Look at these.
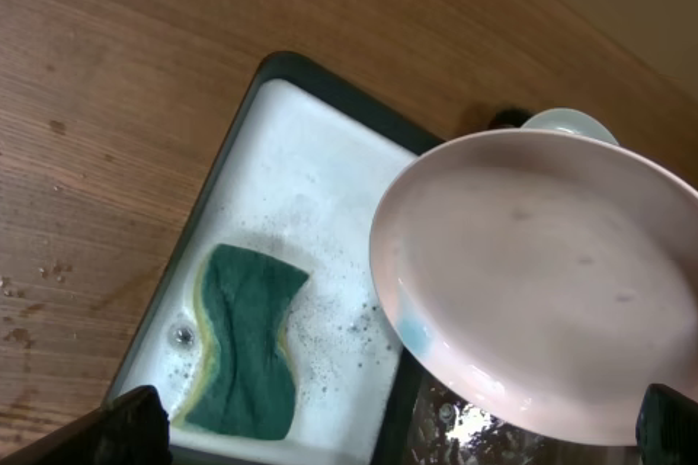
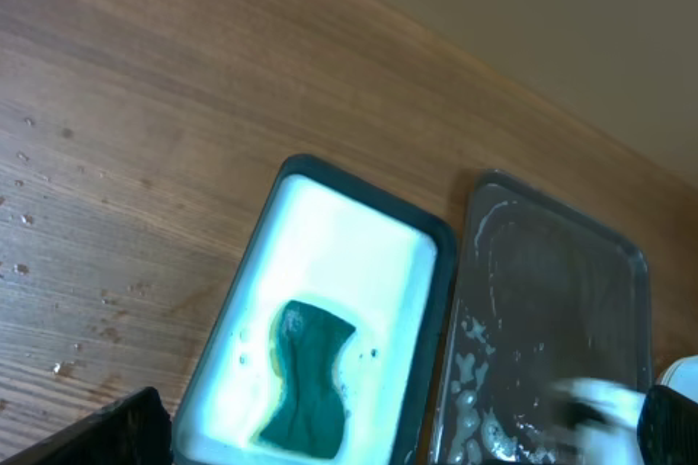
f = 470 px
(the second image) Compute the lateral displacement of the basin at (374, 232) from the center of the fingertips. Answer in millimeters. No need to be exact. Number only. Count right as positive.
-31
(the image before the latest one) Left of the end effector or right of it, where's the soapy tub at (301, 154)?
left
